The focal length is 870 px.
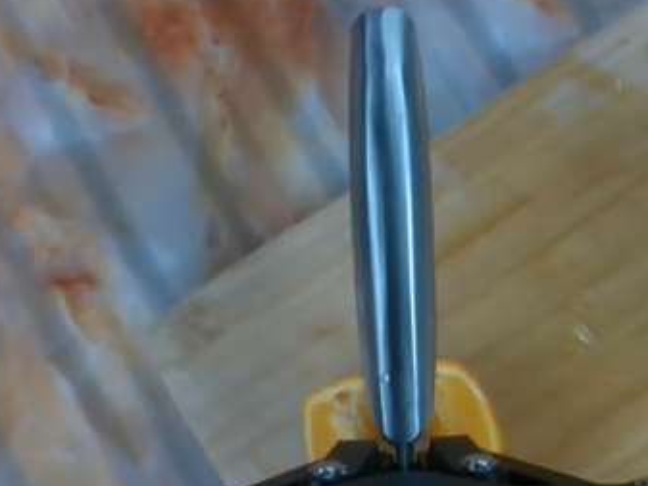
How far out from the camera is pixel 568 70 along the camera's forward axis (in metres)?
0.32

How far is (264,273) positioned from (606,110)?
0.14 m

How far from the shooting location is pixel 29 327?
348 mm

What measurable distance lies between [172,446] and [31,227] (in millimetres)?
102

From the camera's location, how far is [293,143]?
344mm

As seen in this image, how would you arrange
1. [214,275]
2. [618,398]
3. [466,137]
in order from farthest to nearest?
1. [214,275]
2. [466,137]
3. [618,398]

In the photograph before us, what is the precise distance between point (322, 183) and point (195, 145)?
2.08 inches

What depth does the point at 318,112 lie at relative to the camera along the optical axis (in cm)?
34.5

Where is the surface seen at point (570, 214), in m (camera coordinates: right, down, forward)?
(0.090, -0.010, 0.310)

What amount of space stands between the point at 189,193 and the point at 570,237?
148 mm

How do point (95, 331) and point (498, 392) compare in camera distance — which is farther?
point (95, 331)

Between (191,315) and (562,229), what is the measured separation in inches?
5.46

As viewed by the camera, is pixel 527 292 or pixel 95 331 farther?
pixel 95 331

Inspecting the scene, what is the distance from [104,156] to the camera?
0.35 meters

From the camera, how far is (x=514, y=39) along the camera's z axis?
338 mm

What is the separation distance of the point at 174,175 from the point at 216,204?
21mm

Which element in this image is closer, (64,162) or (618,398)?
(618,398)

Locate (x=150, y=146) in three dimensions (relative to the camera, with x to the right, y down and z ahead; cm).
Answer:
(-6.8, -3.8, 35.1)

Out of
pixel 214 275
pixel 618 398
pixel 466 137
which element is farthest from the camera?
pixel 214 275

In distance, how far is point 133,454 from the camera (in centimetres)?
33.6

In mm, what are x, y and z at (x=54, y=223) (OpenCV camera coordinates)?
(-104, -8, 352)

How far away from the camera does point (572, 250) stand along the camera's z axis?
12.12 inches

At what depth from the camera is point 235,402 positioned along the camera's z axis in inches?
12.45
